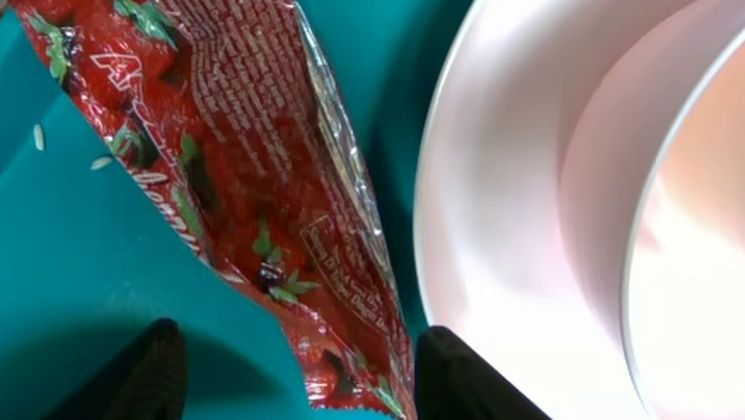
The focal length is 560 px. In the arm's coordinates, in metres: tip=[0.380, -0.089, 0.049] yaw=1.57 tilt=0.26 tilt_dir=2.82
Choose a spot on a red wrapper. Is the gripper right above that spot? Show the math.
Red wrapper: pixel (174, 41)
Going straight down, the gripper lands at: (290, 293)
Gap right in the picture ≈ -0.022 m
Gap up in the picture ≈ 0.051 m
Picture right, in the arm's axes = (cos(yaw), sin(yaw)) = (cos(1.57), sin(1.57)) = (0.001, 1.000)
Picture up, in the arm's axes = (-sin(yaw), cos(yaw)) = (-1.000, 0.001)
Move = gap right × picture right + gap up × picture up = -0.022 × (0.001, 1.000) + 0.051 × (-1.000, 0.001) = (-0.051, -0.022) m
Goal = tip + move = (0.380, -0.089) + (-0.051, -0.022) = (0.329, -0.111) m
Length of the move = √((-0.051)² + (-0.022)²) = 0.056 m
Lined up (within 0.02 m)? 0.056 ≥ 0.02, so no
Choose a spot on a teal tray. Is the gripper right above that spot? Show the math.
Teal tray: pixel (23, 260)
Going straight down, the gripper lands at: (290, 293)
Gap right in the picture ≈ -0.067 m
Gap up in the picture ≈ -0.005 m (measured in the arm's xy plane; from this camera angle, the point appears above the landing spot)
Picture right, in the arm's axes = (cos(yaw), sin(yaw)) = (cos(1.57), sin(1.57)) = (0.001, 1.000)
Picture up, in the arm's axes = (-sin(yaw), cos(yaw)) = (-1.000, 0.001)
Move = gap right × picture right + gap up × picture up = -0.067 × (0.001, 1.000) + (-0.005) × (-1.000, 0.001) = (0.005, -0.067) m
Goal = tip + move = (0.380, -0.089) + (0.005, -0.067) = (0.385, -0.156) m
Length of the move = √(0.005² + (-0.067)²) = 0.067 m
Lined up (within 0.02 m)? 0.067 ≥ 0.02, so no
